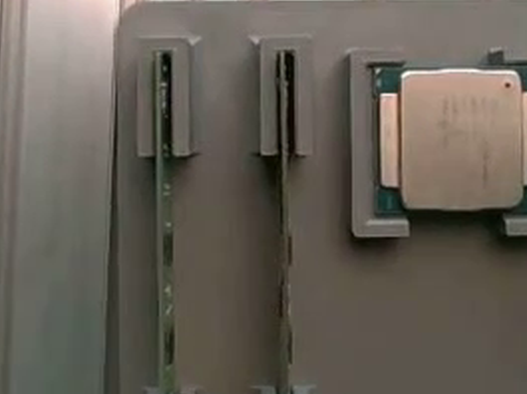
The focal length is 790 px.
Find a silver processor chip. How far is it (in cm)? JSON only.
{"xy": [458, 114], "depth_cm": 23.8}
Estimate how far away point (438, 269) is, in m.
0.251
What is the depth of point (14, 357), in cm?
25.6
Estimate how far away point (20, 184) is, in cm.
25.9
